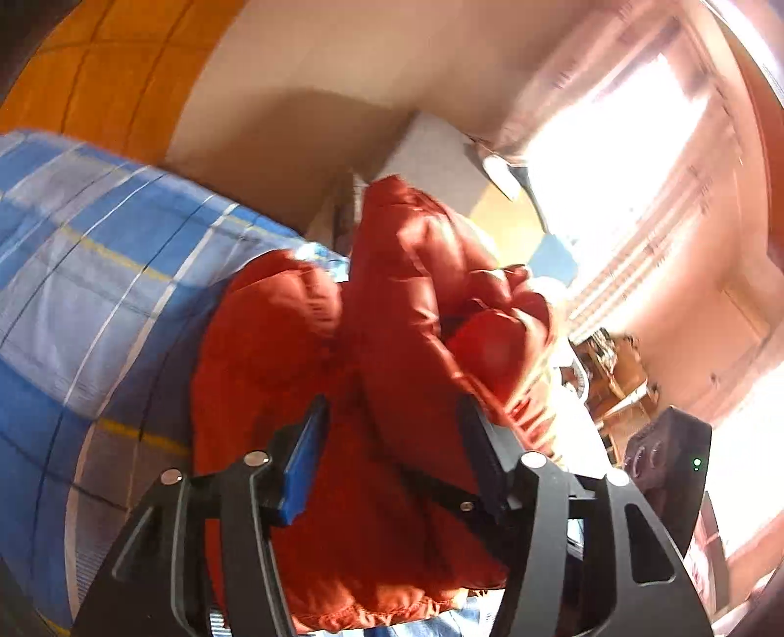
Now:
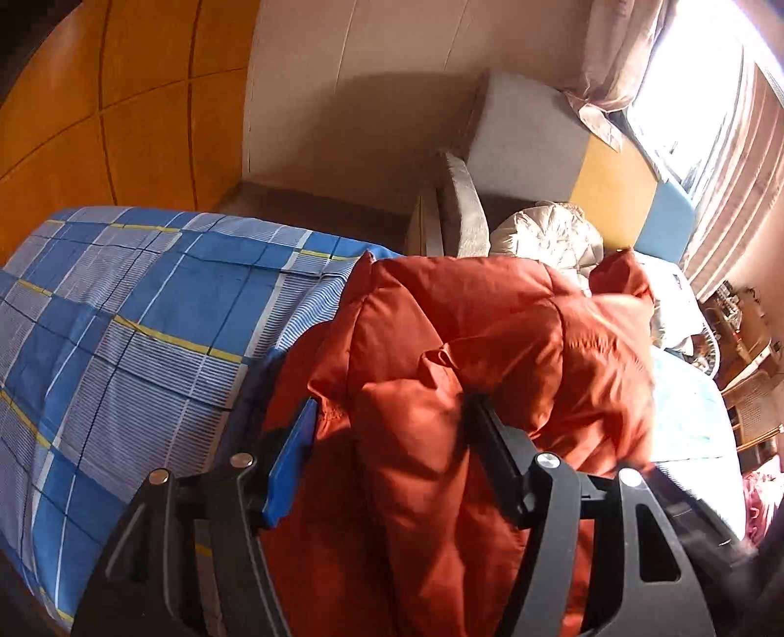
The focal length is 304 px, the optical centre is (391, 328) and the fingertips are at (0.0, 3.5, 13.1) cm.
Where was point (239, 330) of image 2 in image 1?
[172, 259]
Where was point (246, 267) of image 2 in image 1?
[182, 217]
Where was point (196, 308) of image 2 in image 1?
[137, 236]
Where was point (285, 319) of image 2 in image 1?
[210, 261]
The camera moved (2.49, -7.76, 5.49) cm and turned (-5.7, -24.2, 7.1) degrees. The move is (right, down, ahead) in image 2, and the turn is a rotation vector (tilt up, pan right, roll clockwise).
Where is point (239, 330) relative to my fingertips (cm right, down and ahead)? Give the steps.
Match in image 1: (172, 259)
Lens distortion: too large to triangulate
Depth ~ 25.6 cm
Right of the camera ~ -14.1 cm
Down from the camera ~ 0.2 cm
Offset = (right, down, depth) - fingertips = (-14.1, 0.2, 25.6) - (0.0, 3.5, 13.1) = (-14.1, -3.3, 12.5) cm
If I closed now, would that point be between the fingertips? no
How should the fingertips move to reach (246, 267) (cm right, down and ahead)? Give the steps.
Match in image 1: (182, 217)
Lens distortion: too large to triangulate
Depth ~ 30.3 cm
Right of the camera ~ -16.0 cm
Down from the camera ~ -6.7 cm
Offset = (right, down, depth) - fingertips = (-16.0, -6.7, 30.3) - (0.0, 3.5, 13.1) = (-16.0, -10.2, 17.2) cm
If I closed now, would that point be between the fingertips? no
